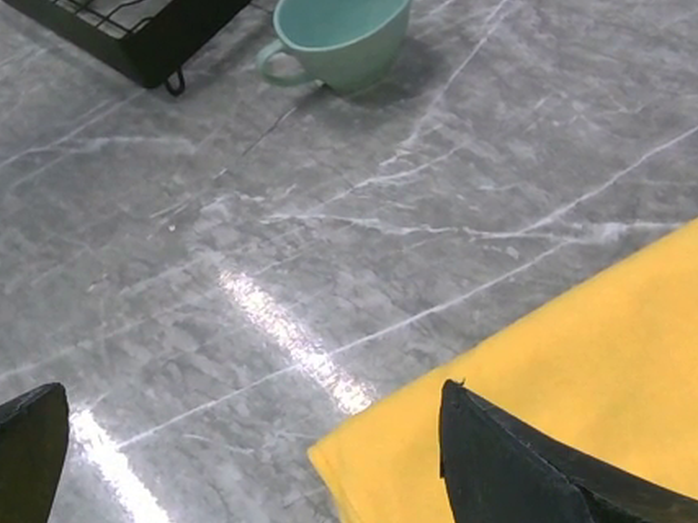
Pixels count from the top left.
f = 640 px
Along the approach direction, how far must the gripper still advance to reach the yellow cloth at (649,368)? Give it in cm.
The yellow cloth at (649,368): 9.8 cm.
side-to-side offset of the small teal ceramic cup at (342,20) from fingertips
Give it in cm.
My estimate is 5.3 cm to the right.
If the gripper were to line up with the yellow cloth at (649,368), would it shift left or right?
Right, no doubt.
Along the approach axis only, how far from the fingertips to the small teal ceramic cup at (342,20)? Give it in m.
Something like 0.387 m.
